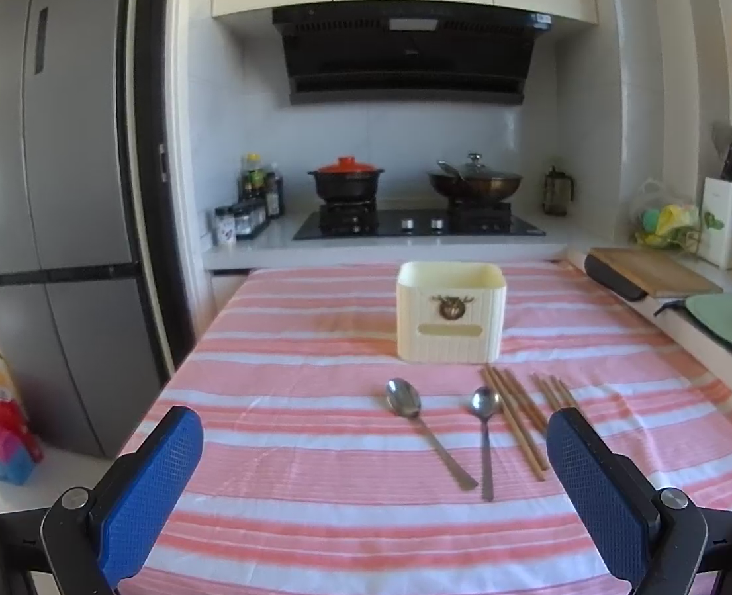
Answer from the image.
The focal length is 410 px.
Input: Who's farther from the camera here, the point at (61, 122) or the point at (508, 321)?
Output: point at (61, 122)
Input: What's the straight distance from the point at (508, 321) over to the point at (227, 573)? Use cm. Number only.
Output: 62.6
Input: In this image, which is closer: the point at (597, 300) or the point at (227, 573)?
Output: point at (227, 573)
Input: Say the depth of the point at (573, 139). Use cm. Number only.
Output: 134.1
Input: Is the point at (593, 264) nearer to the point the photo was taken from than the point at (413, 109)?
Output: Yes
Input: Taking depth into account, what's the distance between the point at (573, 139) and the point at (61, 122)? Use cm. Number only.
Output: 175.2
